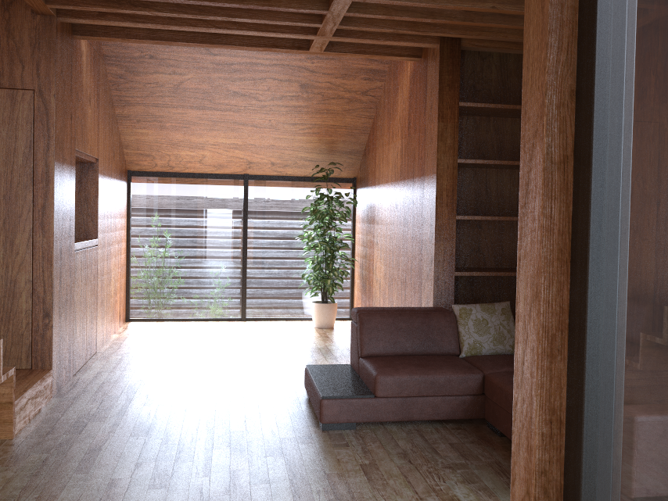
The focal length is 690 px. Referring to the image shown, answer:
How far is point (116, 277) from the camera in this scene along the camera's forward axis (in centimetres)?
658

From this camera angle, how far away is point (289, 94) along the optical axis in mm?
6272

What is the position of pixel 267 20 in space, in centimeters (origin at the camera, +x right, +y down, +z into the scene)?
(-39, -137, 412)

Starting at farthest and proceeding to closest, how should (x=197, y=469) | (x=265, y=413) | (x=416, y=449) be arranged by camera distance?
1. (x=265, y=413)
2. (x=416, y=449)
3. (x=197, y=469)

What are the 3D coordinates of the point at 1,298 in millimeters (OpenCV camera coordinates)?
(-1972, 283, 4208)

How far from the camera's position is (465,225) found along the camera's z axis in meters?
5.05

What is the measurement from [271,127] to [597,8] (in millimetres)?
5723

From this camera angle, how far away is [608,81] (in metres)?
1.11

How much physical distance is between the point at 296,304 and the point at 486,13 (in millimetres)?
4229

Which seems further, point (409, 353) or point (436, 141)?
point (436, 141)

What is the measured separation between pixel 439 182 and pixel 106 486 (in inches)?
107

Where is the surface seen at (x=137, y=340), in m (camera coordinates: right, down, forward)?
(-1.74, 0.79, 6.22)

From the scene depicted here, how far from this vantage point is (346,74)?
19.9 ft

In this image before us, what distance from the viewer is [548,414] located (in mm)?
1193

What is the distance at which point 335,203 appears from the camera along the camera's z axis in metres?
7.30

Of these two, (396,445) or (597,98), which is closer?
(597,98)

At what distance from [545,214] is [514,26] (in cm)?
323

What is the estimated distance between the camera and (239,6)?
3.85 metres

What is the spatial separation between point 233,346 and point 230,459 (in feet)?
9.10

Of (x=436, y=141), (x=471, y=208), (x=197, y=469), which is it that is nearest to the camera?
(x=197, y=469)

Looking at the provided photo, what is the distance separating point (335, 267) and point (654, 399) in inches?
247

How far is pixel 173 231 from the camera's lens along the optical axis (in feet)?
23.9

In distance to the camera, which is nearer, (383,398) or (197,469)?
(197,469)
